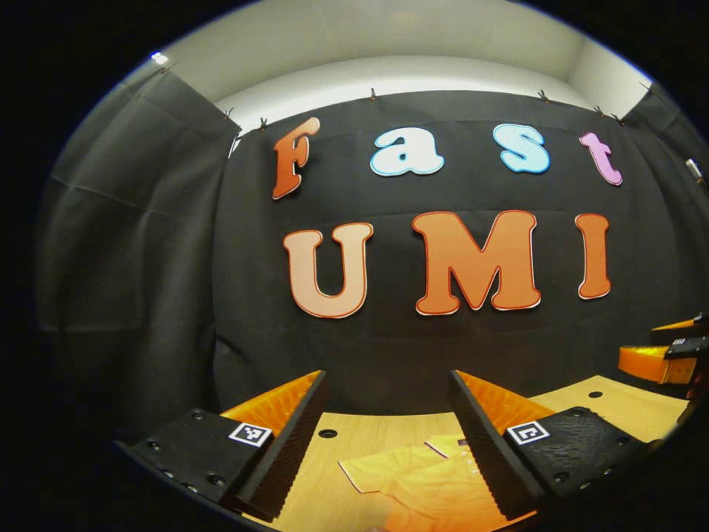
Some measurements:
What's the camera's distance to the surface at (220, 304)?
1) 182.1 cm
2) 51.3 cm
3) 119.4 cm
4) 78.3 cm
4
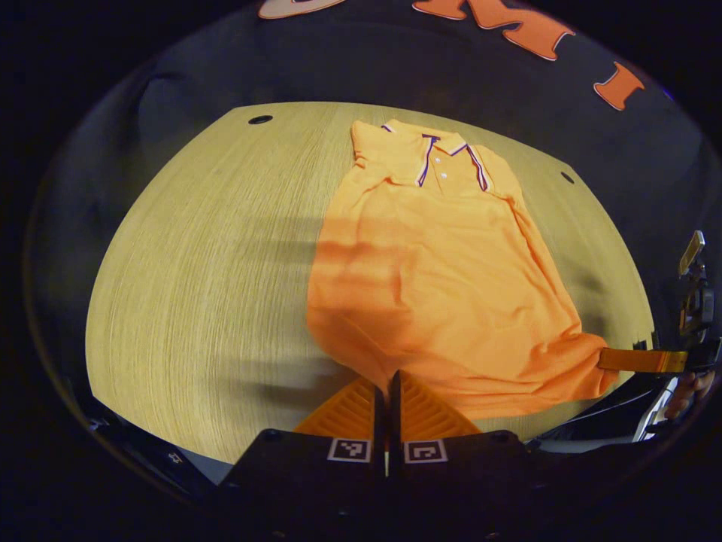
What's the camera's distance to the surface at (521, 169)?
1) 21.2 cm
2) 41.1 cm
2
